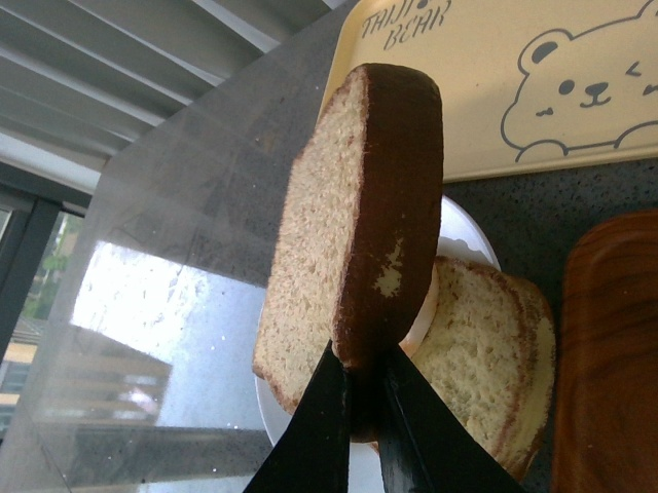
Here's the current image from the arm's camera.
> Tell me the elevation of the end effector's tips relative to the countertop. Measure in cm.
around 15.0 centimetres
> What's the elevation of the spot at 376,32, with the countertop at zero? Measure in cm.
around 0.0 centimetres
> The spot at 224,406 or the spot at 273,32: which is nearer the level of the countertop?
the spot at 224,406
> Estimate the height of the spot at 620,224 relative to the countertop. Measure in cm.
around 2.1 centimetres
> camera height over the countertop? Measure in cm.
around 22.8 centimetres
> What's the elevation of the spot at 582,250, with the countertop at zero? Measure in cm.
around 2.1 centimetres
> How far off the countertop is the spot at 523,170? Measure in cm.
around 1.5 centimetres
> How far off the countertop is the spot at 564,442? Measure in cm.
around 1.8 centimetres
